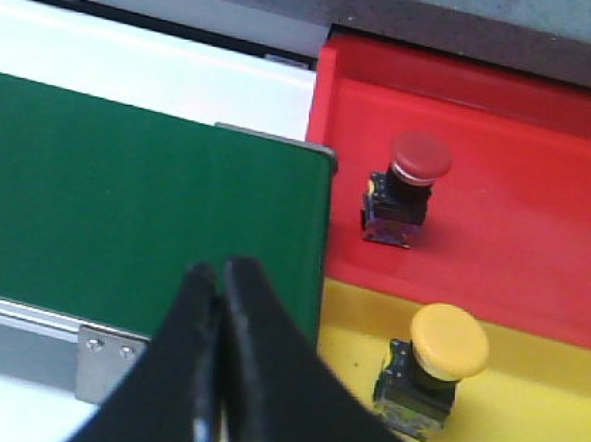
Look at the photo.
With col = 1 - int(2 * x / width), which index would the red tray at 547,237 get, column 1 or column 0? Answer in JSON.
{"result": "column 0"}
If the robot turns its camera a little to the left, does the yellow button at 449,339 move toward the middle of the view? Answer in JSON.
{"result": "no"}
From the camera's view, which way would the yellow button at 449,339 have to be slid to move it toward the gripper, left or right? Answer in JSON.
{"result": "left"}
